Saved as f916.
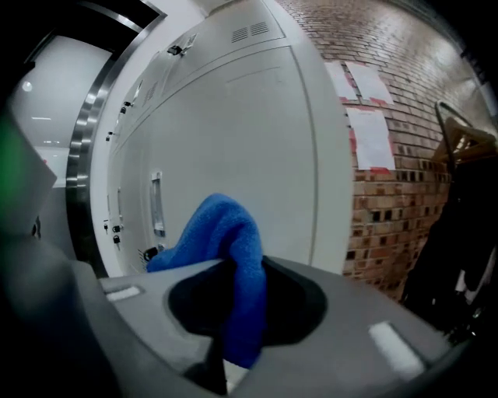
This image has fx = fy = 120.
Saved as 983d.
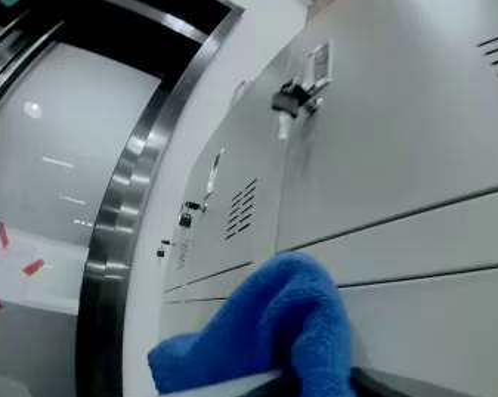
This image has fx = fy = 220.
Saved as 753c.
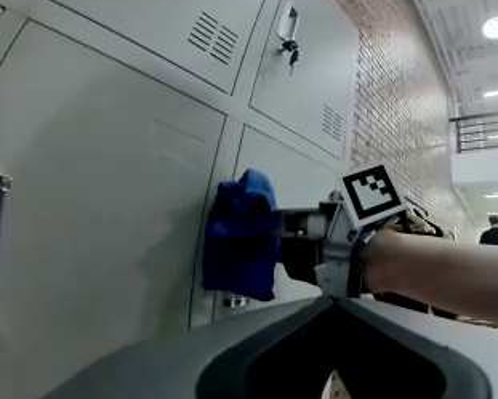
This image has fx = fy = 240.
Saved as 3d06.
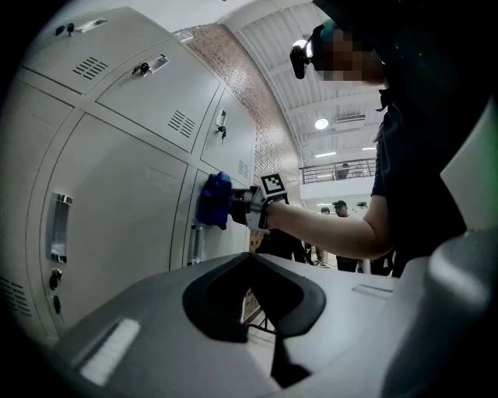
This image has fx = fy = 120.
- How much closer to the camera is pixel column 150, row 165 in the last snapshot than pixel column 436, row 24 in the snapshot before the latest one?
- 2.512 m
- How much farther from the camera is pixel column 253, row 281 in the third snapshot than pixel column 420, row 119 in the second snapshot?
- 0.184 m
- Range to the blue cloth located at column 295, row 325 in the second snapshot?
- 0.088 m
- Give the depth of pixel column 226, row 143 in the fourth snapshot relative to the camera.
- 0.414 m
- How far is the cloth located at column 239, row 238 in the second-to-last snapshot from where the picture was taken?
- 0.292 m
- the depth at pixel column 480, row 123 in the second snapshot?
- 0.071 m
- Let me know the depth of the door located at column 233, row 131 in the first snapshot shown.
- 0.118 m
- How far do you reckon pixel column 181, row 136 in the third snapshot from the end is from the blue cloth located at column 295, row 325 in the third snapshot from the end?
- 0.948 m
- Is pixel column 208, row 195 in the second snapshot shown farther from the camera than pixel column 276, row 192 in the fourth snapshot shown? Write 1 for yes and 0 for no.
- 1
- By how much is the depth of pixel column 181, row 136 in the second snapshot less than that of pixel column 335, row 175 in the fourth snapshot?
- 3.247 m
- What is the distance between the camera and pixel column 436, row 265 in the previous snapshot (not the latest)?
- 0.205 m
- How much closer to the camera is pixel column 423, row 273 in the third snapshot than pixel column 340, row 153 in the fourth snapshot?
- 4.018 m
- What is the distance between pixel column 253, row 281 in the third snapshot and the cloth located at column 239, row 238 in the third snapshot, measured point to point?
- 0.054 m
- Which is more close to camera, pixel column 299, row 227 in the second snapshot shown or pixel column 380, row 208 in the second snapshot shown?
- pixel column 380, row 208 in the second snapshot shown
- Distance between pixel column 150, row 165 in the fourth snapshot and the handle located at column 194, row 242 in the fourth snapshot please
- 0.202 m
